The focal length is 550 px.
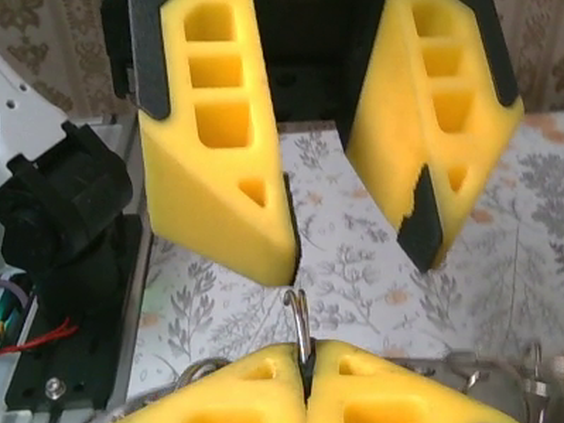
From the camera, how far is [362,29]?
14.4 cm

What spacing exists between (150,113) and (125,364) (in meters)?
0.360

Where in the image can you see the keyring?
[297,320]

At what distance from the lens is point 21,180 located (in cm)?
35.3

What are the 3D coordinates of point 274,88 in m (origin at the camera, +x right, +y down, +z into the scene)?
(-0.002, -0.037, 0.164)

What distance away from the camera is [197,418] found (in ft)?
0.239

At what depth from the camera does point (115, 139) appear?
26.48 inches

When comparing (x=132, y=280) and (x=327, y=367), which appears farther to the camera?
(x=132, y=280)

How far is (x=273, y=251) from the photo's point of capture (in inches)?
3.97

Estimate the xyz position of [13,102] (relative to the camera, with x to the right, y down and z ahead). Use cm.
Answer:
(-17.6, -7.2, 36.0)

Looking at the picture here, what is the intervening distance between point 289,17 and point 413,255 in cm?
7.4

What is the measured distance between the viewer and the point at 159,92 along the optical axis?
4.12 inches

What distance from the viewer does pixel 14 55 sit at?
0.657 metres

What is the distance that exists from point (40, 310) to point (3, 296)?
6.2 centimetres

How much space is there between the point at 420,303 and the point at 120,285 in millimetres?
245

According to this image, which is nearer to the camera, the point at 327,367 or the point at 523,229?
the point at 327,367

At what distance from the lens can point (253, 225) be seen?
0.330 feet

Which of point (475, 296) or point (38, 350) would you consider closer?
point (38, 350)
